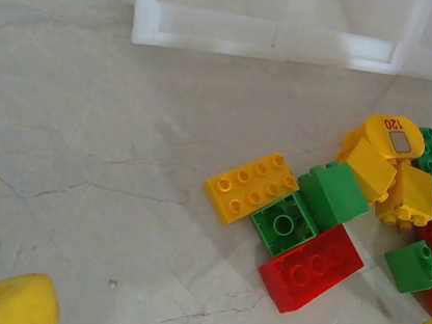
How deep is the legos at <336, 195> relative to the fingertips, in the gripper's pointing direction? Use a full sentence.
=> The gripper's remaining advance to be level with the legos at <336, 195> is 6.5 inches.
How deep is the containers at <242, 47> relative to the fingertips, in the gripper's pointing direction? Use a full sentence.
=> The gripper's remaining advance to be level with the containers at <242, 47> is 9.2 inches.
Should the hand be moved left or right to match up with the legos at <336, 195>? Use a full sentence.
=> To bring the tool in line with the legos at <336, 195>, nudge it right.
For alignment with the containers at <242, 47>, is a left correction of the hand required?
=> Yep
